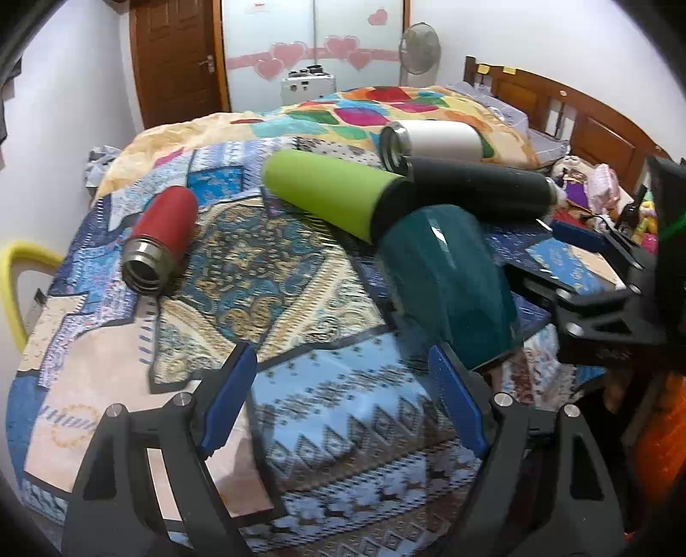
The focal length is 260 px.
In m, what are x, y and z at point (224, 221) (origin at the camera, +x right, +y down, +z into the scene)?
(-0.134, -0.061, 0.271)

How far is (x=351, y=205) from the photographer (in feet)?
0.665

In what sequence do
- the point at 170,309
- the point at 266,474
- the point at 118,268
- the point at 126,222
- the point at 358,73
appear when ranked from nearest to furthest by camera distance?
the point at 266,474, the point at 170,309, the point at 118,268, the point at 126,222, the point at 358,73

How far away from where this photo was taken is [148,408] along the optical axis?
122 millimetres

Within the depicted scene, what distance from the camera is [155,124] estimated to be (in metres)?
1.790

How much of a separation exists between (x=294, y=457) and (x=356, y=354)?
72 mm

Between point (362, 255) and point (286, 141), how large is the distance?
1.357 feet

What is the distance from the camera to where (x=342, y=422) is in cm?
12.3

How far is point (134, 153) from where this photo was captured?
0.511m

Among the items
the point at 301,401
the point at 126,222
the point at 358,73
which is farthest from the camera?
the point at 358,73

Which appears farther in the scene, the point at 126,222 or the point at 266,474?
the point at 126,222

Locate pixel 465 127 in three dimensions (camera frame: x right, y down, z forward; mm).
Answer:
(173, -213, 303)

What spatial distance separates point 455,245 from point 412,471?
12.7 cm

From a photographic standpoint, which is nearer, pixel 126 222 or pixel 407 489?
pixel 407 489

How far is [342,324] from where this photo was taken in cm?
17.3

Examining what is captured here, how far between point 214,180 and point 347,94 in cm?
81.3

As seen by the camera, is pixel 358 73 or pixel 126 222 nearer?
pixel 126 222

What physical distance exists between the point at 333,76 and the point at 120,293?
182.6cm

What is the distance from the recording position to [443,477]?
0.370ft

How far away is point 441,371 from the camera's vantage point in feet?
0.311

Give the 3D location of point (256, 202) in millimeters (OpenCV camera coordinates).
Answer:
(-107, -89, 300)

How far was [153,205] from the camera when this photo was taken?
210 millimetres

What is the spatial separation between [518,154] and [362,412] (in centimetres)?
104.1
